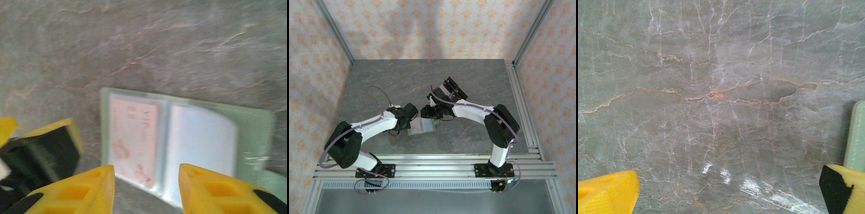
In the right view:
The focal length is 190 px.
Distance from the fingertips to the card holder near (863, 134): 8 cm.
